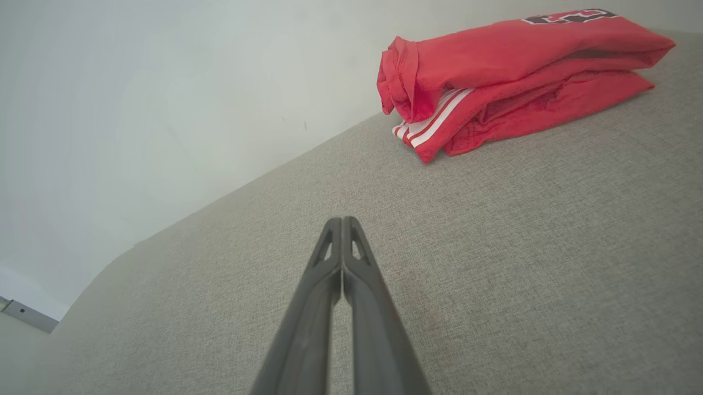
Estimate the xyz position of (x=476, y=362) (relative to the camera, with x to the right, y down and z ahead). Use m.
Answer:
(0.064, 0.074, 0.136)

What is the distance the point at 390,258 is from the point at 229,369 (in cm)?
14.7

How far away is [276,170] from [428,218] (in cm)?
33.0

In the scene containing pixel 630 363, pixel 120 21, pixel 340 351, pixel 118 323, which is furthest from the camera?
pixel 120 21

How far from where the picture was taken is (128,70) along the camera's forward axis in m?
0.521

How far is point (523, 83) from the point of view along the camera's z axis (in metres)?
0.206

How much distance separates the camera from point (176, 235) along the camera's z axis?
0.431m

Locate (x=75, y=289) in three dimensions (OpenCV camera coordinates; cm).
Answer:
(-90.8, 23.3, 85.4)

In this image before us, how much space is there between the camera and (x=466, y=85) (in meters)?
0.217

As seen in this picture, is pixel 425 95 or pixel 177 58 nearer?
pixel 425 95

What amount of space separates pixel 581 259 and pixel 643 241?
0.101ft

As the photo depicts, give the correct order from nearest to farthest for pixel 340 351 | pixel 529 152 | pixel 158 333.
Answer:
pixel 340 351, pixel 529 152, pixel 158 333

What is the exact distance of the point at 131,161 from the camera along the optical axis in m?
0.627

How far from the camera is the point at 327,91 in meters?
0.564

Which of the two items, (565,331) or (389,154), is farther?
(389,154)

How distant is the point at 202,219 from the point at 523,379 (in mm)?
448

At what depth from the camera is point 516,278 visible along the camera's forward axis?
0.500ft

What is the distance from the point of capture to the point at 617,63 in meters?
0.190

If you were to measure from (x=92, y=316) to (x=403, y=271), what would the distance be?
0.443 metres

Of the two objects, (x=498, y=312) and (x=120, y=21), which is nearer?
(x=498, y=312)

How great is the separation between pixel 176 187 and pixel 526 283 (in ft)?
2.489

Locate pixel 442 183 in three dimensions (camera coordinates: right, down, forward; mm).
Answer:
(77, -30, 226)

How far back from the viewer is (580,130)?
7.86 inches
